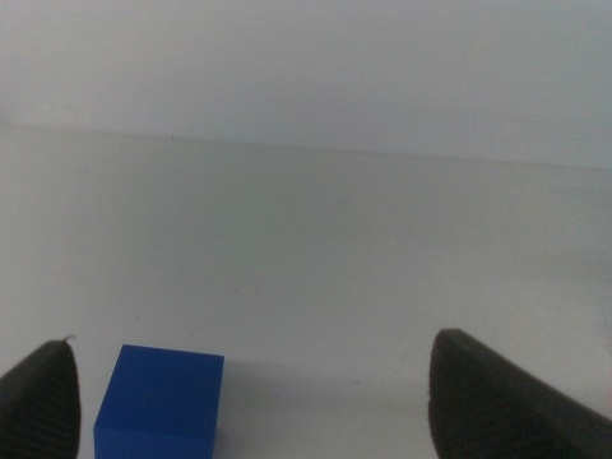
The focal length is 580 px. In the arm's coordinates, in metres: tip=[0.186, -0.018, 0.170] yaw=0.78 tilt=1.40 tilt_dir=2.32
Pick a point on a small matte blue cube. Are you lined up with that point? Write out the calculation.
Small matte blue cube: at (156, 420)
Where the gripper would land if it went straight down: below the picture
Error right in the picture ~ -0.025 m
Error up in the picture ~ 0.084 m
Picture right, in the arm's axes = (cos(yaw), sin(yaw)) = (cos(0.78), sin(0.78)) = (0.711, 0.703)
Picture up, in the arm's axes = (-sin(yaw), cos(yaw)) = (-0.703, 0.711)
Move = error right * picture right + error up * picture up = -0.025 * (0.711, 0.703) + 0.084 * (-0.703, 0.711) = (-0.077, 0.042) m
Target = tip + move = (0.186, -0.018) + (-0.077, 0.042) = (0.109, 0.024) m
Distance to move = sqrt((-0.077)**2 + 0.042**2) = 0.088 m
Lined up (within 0.02 m)? 0.088 >= 0.02, so no
